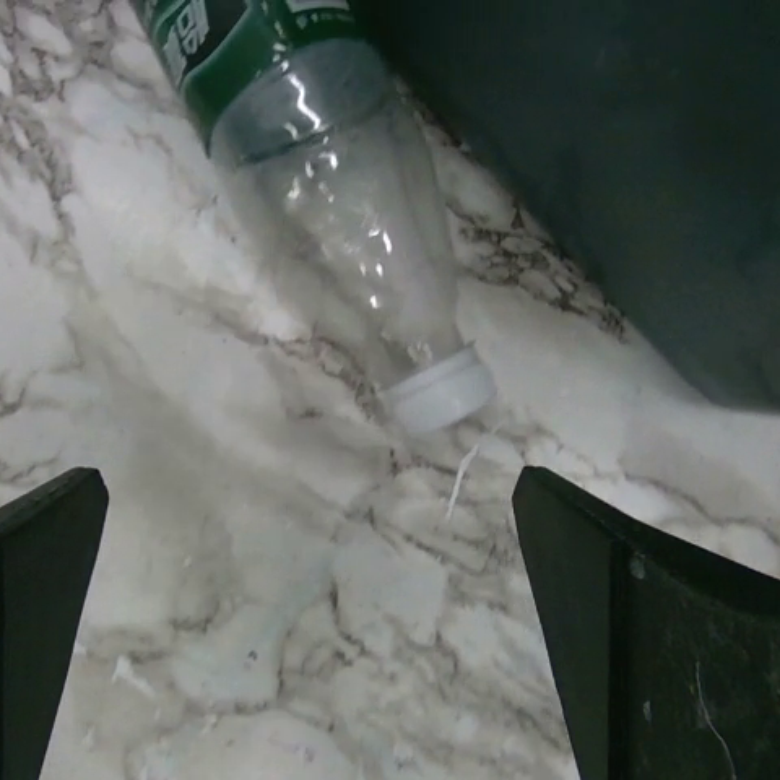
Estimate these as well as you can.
Which way to the green label at column 223, row 39 from the tool tip, left or right? Left.
how far do I still have to push forward to be even with the green label at column 223, row 39
(in cm) 12.0 cm.
